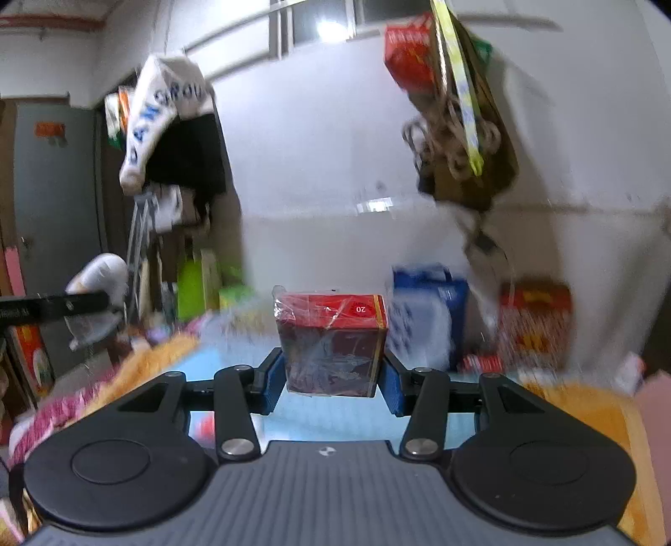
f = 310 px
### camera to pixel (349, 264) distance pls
about 113.2 centimetres

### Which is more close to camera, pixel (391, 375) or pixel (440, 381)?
pixel (440, 381)

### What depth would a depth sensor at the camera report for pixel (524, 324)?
about 87.1 centimetres

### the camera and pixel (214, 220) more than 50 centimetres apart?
yep

